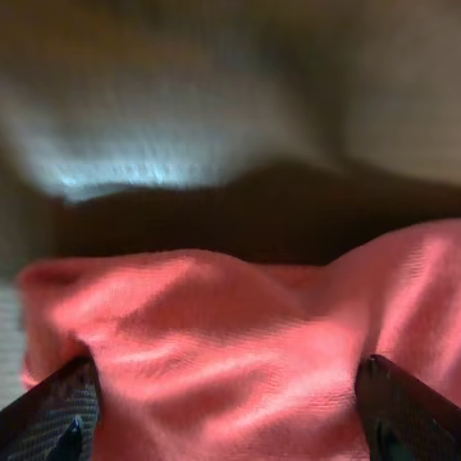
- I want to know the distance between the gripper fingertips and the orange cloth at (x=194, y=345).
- 1.2 centimeters
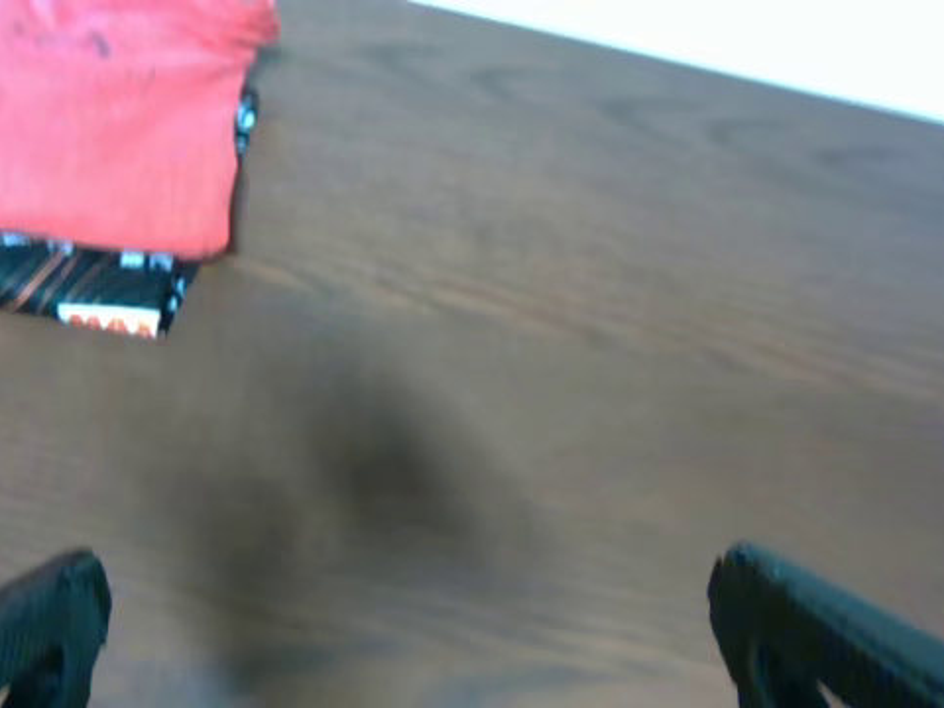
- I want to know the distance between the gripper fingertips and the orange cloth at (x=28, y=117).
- 33.1 centimeters
